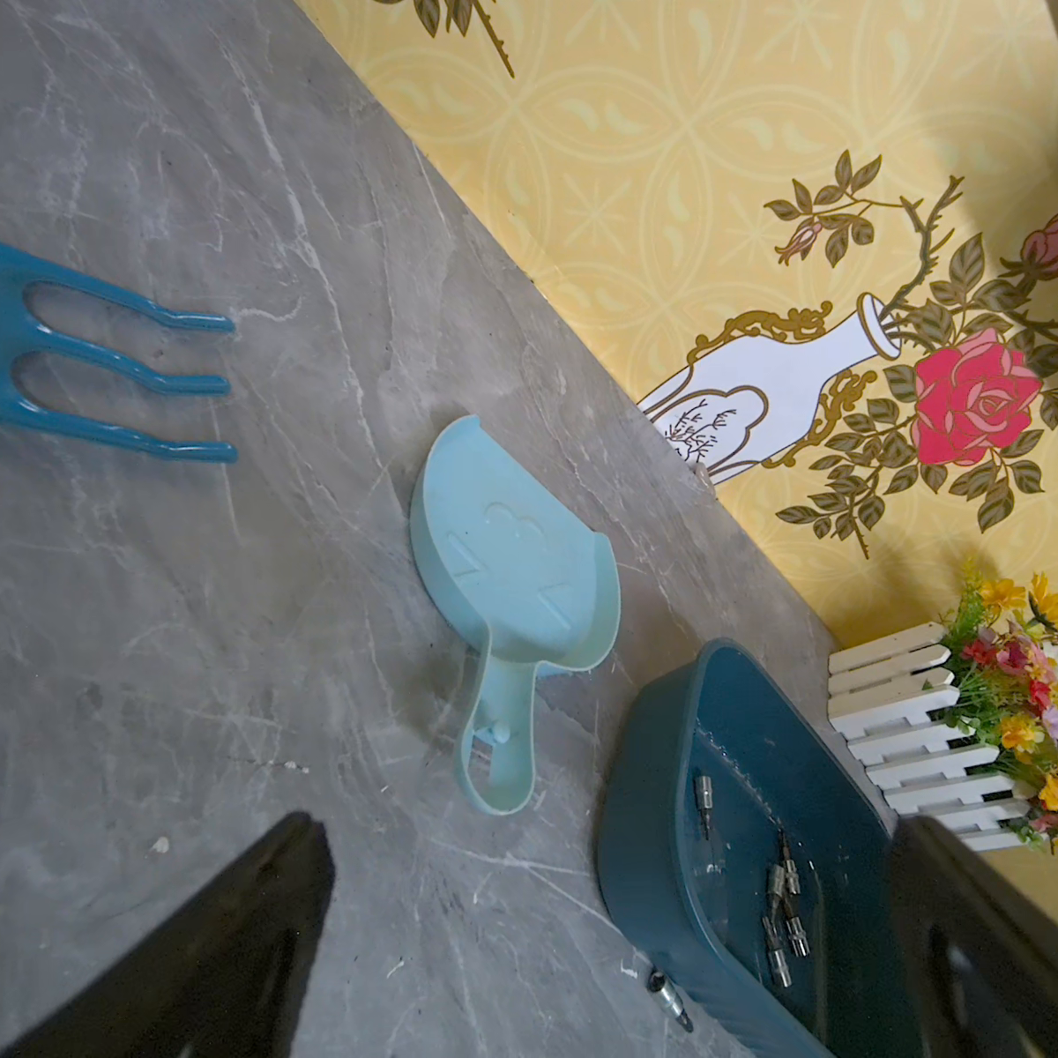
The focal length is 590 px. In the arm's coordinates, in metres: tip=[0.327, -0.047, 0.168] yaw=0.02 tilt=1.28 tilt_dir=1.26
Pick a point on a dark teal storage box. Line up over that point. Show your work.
Dark teal storage box: pixel (715, 721)
Where the gripper would land: (215, 926)
Offset right in the picture ~ 0.272 m
Offset up in the picture ~ 0.127 m
Picture right, in the arm's axes = (cos(yaw), sin(yaw)) = (cos(0.02), sin(0.02)) = (1.000, 0.020)
Picture up, in the arm's axes = (-sin(yaw), cos(yaw)) = (-0.020, 1.000)
Move = offset right * picture right + offset up * picture up = 0.272 * (1.000, 0.020) + 0.127 * (-0.020, 1.000) = (0.269, 0.132) m
New position = tip + move = (0.327, -0.047) + (0.269, 0.132) = (0.596, 0.085) m
Distance to move = sqrt(0.269**2 + 0.132**2) = 0.300 m
Lined up to begin with (within 0.02 m)? 0.300 >= 0.02, so no
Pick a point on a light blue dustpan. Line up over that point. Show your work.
Light blue dustpan: pixel (516, 567)
Where the gripper would land: (215, 926)
Offset right in the picture ~ 0.100 m
Offset up in the picture ~ 0.171 m
Picture right, in the arm's axes = (cos(yaw), sin(yaw)) = (cos(0.02), sin(0.02)) = (1.000, 0.020)
Picture up, in the arm's axes = (-sin(yaw), cos(yaw)) = (-0.020, 1.000)
Move = offset right * picture right + offset up * picture up = 0.100 * (1.000, 0.020) + 0.171 * (-0.020, 1.000) = (0.097, 0.173) m
New position = tip + move = (0.327, -0.047) + (0.097, 0.173) = (0.424, 0.126) m
Distance to move = sqrt(0.097**2 + 0.173**2) = 0.198 m
Lined up to begin with (within 0.02 m)? 0.198 >= 0.02, so no
